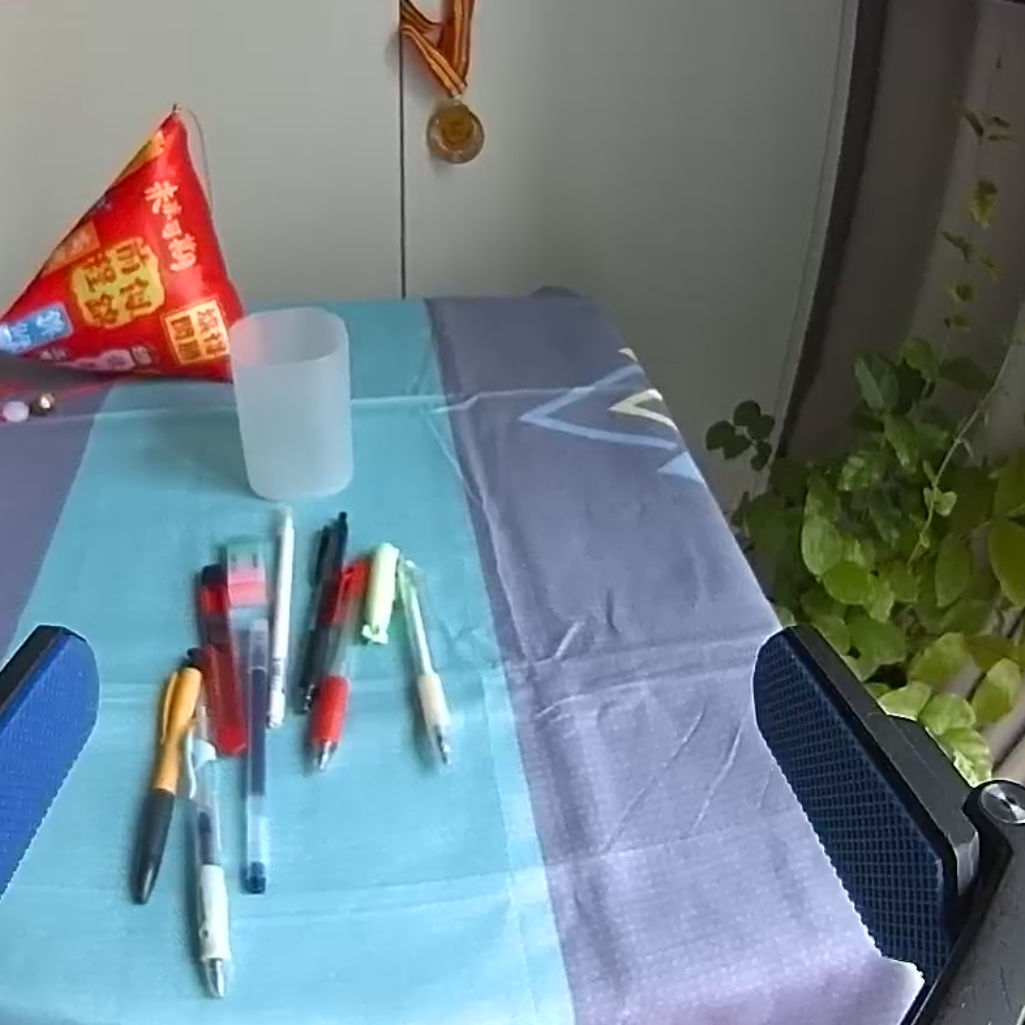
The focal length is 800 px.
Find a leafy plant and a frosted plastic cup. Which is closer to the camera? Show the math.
Leafy plant: pixel (931, 553), depth ≈ 60.0 cm
Frosted plastic cup: pixel (265, 341), depth ≈ 47.4 cm
Comparison: 47.4 < 60.0
Closer: frosted plastic cup
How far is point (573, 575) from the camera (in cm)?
42.1
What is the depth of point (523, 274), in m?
0.94
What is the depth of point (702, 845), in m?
0.28
